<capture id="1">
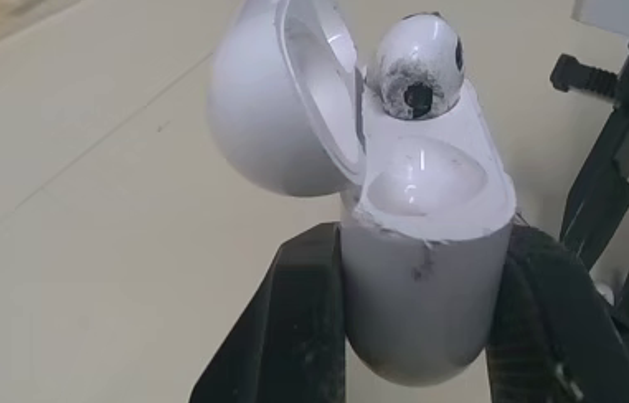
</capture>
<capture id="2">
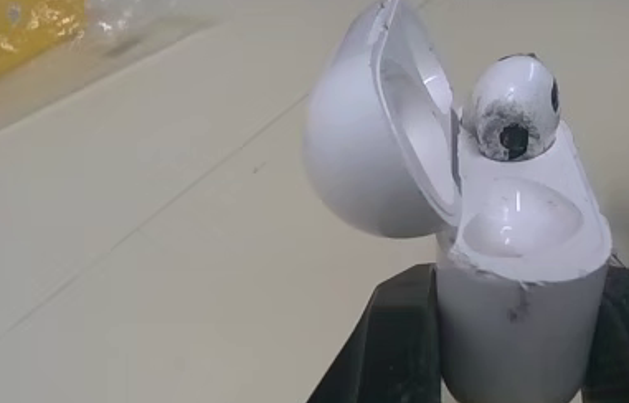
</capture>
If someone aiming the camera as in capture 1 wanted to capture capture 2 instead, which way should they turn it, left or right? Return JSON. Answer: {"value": "left"}
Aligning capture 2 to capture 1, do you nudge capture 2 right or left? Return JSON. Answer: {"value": "left"}
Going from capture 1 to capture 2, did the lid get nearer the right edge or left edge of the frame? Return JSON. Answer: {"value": "right edge"}
